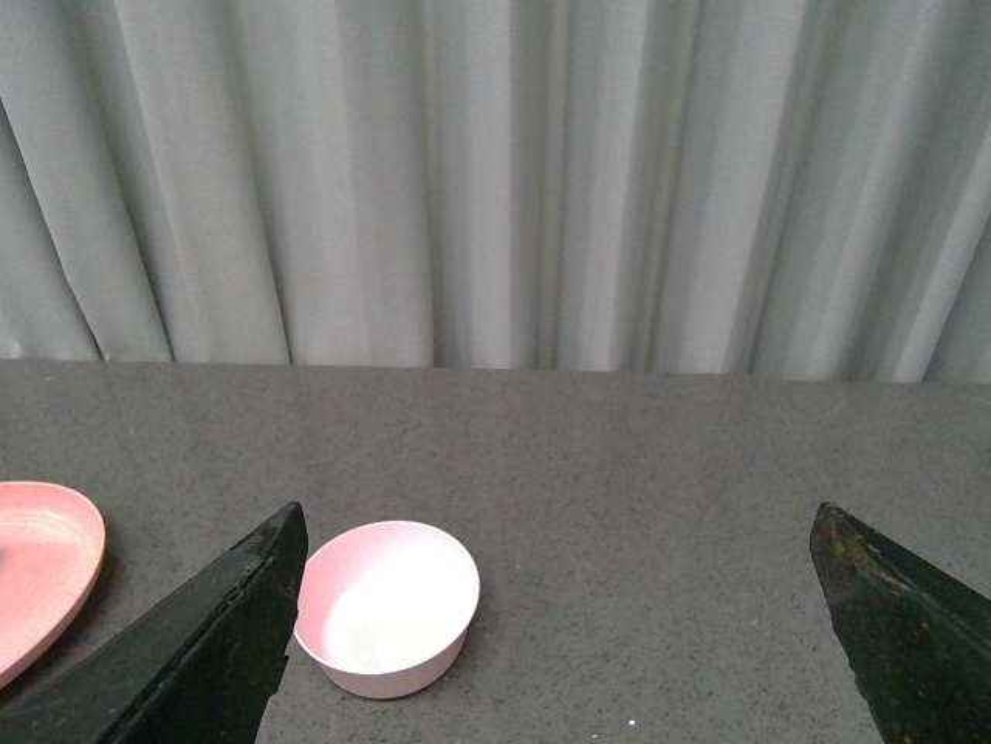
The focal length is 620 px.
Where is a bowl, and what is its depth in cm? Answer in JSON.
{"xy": [387, 606], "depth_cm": 43.7}
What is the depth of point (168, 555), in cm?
47.8
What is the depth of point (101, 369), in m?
0.730
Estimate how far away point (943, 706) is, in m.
0.073
